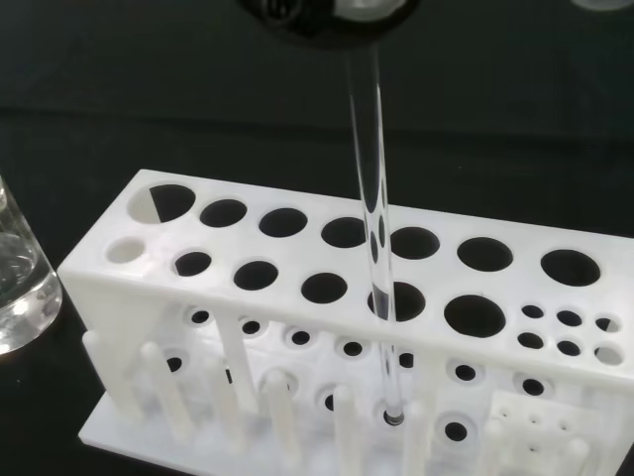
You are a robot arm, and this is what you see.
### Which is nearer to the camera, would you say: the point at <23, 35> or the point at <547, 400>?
point at <547, 400>

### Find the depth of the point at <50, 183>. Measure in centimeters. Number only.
44.3

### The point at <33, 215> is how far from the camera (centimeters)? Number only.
41.8

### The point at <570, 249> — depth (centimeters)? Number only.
24.2

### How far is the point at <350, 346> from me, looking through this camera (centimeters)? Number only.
31.7

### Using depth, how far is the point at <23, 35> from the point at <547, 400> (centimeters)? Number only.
61.2

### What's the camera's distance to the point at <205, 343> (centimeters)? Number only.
32.2

